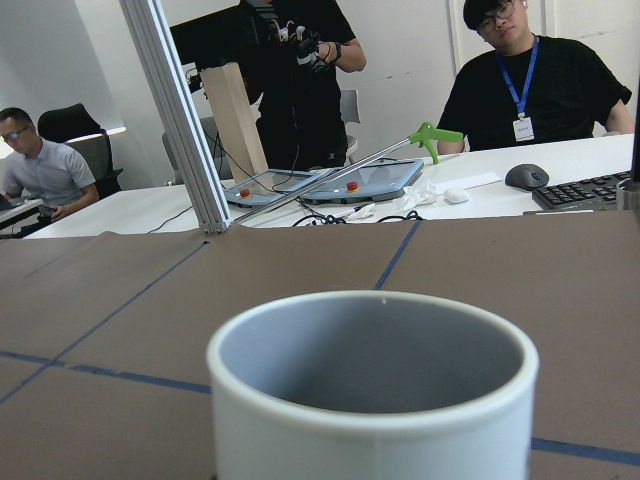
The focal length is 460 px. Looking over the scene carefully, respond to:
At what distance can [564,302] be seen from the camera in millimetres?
470

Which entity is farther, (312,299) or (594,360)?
(594,360)

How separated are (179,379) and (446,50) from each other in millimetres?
2302

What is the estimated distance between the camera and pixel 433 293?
1.782ft

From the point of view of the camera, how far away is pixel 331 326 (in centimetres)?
15.6

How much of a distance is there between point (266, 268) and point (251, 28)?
3.038 feet

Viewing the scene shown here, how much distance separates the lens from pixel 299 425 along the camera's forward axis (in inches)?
4.03

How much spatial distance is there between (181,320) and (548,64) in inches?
59.89

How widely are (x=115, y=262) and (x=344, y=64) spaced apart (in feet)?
4.153

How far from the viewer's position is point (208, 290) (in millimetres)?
698

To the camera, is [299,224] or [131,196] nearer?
[299,224]

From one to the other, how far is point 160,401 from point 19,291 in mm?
597

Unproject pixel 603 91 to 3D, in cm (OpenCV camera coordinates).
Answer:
(93.2, -48.5, 152.2)

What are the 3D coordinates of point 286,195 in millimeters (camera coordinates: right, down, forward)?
(-95, -118, 1266)

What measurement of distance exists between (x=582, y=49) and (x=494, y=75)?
285 millimetres

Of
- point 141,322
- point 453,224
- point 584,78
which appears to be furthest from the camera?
point 584,78

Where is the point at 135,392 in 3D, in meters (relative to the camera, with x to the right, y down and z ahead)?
(-0.204, 0.169, 0.506)

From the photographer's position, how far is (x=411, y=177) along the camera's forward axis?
1.183 metres

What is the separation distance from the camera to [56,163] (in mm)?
2674

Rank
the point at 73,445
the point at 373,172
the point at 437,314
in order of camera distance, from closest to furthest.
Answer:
the point at 437,314 → the point at 73,445 → the point at 373,172

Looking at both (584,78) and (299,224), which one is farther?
(584,78)

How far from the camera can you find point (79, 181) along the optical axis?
2705 millimetres

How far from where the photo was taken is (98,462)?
423 millimetres
